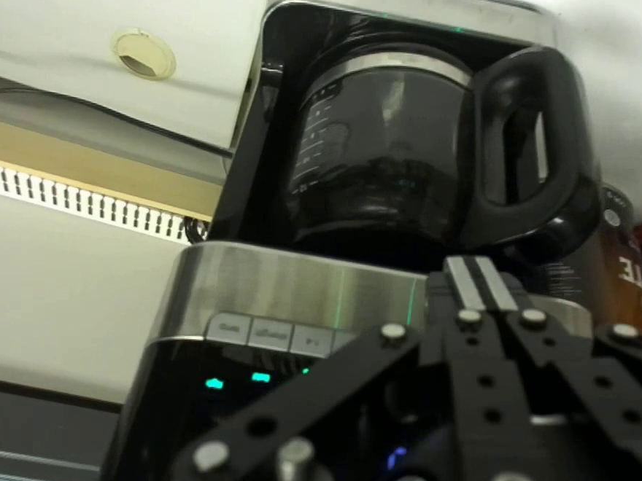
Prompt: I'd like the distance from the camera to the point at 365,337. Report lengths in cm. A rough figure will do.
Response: 12 centimeters

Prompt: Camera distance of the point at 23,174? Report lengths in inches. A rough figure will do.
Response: 24 inches

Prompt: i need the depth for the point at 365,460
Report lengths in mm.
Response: 114 millimeters

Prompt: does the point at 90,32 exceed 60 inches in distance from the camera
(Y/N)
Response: N

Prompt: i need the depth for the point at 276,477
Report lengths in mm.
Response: 88 millimeters

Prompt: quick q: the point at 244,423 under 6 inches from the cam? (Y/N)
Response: Y

